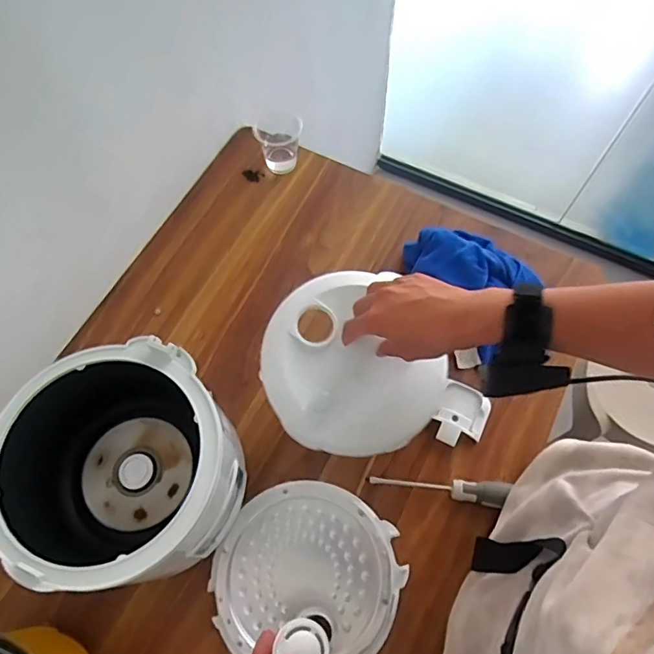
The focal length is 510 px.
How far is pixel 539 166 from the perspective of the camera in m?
1.438

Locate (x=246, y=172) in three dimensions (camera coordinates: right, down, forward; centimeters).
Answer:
(-12.7, -24.4, 80.5)

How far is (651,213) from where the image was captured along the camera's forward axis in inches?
54.99

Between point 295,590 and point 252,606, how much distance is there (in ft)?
0.158

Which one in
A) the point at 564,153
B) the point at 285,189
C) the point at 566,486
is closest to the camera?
the point at 566,486

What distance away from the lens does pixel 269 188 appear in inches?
31.55

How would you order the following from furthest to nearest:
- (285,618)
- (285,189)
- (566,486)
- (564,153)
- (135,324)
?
(564,153), (285,189), (135,324), (285,618), (566,486)

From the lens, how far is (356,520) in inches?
22.53

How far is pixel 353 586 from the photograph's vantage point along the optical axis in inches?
21.49

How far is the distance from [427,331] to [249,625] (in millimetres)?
362

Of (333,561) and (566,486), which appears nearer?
(566,486)

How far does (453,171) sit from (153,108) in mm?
1092

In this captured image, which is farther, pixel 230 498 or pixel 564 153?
pixel 564 153

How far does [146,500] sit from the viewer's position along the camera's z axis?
1.703ft

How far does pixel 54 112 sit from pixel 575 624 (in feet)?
2.597

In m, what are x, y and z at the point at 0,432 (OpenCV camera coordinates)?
(-0.287, 0.093, 0.448)

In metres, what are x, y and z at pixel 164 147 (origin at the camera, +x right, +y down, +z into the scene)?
(-0.254, -0.280, 0.795)

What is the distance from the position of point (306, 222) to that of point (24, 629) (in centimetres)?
59.1

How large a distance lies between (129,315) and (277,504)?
0.338m

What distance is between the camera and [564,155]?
1372mm

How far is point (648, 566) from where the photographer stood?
28.0 centimetres

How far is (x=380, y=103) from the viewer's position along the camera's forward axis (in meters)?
1.580
